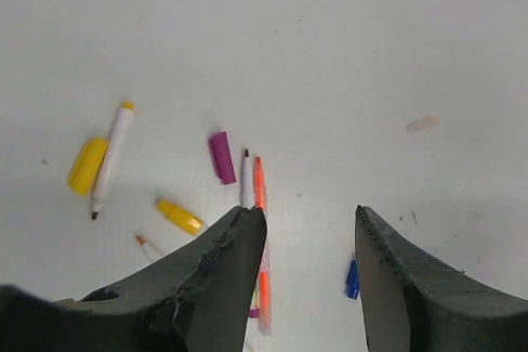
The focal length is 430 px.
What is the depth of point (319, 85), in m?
0.386
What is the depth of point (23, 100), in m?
0.288
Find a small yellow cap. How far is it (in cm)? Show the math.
Position in the image: (82, 176)
Opposite edges: (76, 191), (98, 137)
Apparent size = sqrt((98 - 76)**2 + (191 - 137)**2) = 58 px
Actual size ~ 4.1 cm
Depth = focal length * actual size / apparent size = 430 * 4.1 / 58 = 30.4 cm
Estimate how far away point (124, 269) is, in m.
0.306
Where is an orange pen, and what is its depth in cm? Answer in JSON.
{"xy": [261, 187], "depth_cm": 35.0}
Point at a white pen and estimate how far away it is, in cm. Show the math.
Position in the image: (126, 112)
Opposite edges: (91, 217), (129, 102)
Apparent size = sqrt((129 - 91)**2 + (217 - 102)**2) = 121 px
Actual size ~ 8.7 cm
Depth = focal length * actual size / apparent size = 430 * 8.7 / 121 = 30.9 cm
